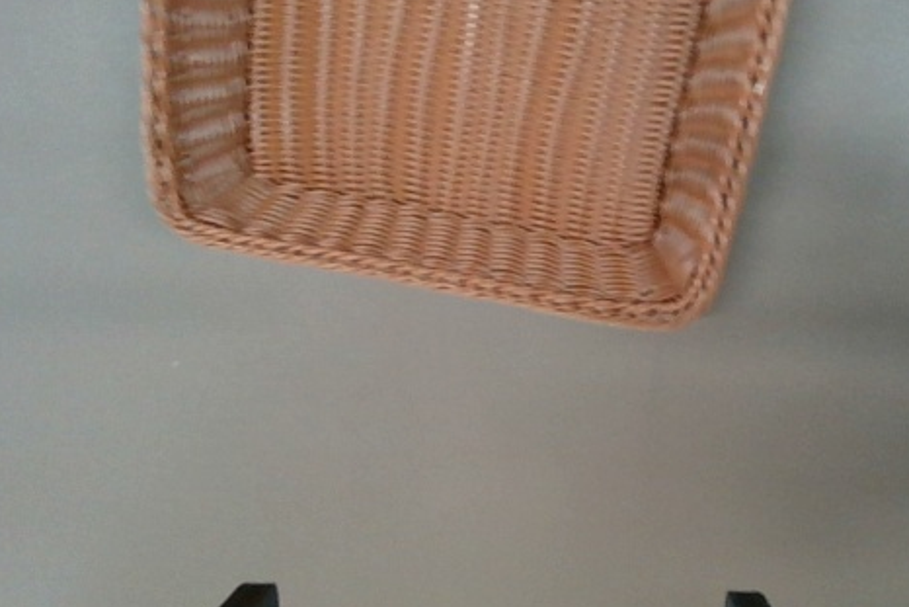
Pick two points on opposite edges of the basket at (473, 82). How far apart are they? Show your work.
Actual span ≈ 34.7 cm
Edge pixels: (147, 98), (763, 98)
Span in the image = 763 - 147 = 616 px
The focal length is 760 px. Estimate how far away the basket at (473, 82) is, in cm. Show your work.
Distance = focal length * actual span / span in the image = 760 * 34.7 / 616 = 42.8 cm
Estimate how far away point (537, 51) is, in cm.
46.6
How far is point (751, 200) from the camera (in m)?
0.494
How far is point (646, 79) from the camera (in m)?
0.467
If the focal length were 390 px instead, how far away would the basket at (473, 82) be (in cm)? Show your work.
Distance = focal length * actual span / span in the image = 390 * 34.7 / 616 = 22.0 cm
